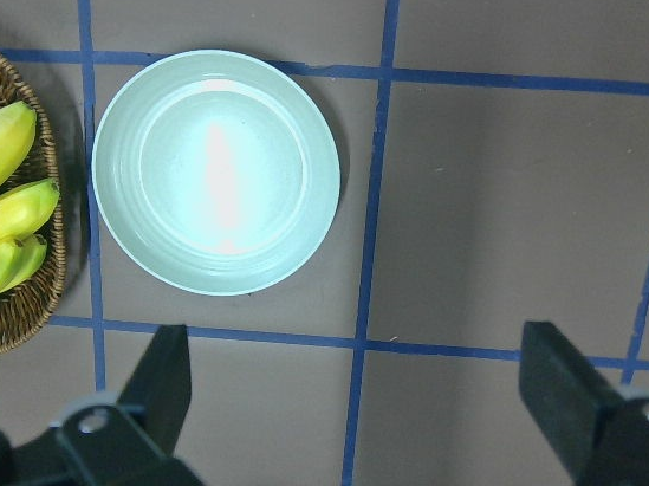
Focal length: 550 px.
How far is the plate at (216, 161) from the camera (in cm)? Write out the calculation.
Physical size ≈ 19.4 cm
Opposite edges: (92, 172), (338, 172)
Size in the image = 338 − 92 = 246 px
Distance = focal length × physical size / size in the image = 550 × 19.4 / 246 = 43.4 cm
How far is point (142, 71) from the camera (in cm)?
41.4
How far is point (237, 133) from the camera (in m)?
0.44
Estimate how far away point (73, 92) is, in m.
0.45
